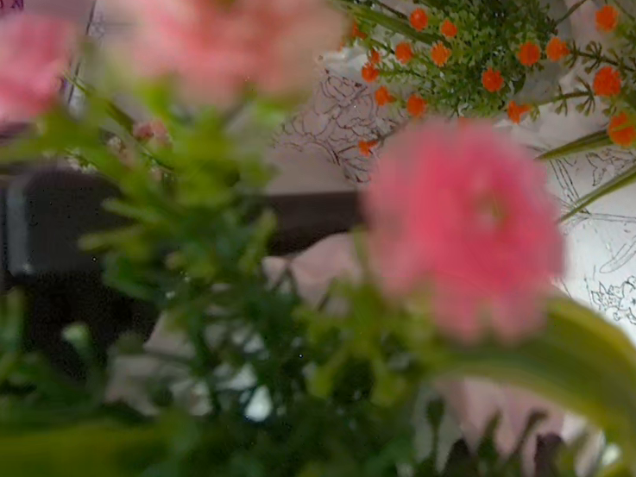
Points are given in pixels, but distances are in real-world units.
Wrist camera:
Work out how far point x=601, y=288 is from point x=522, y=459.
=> 27 cm
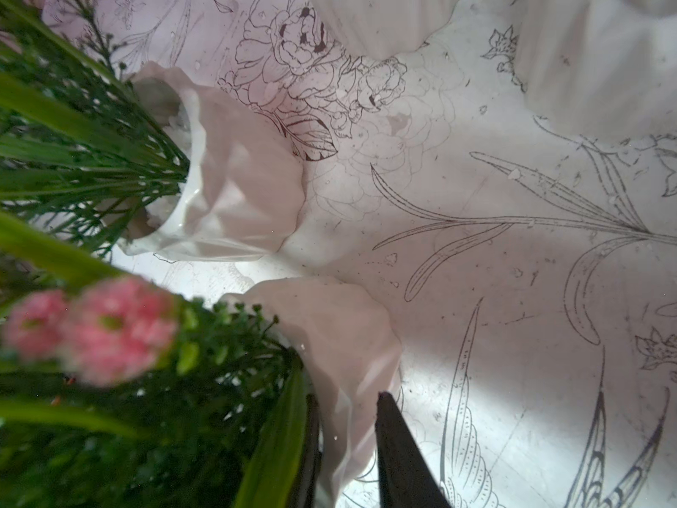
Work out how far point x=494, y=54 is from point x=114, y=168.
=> 19 cm
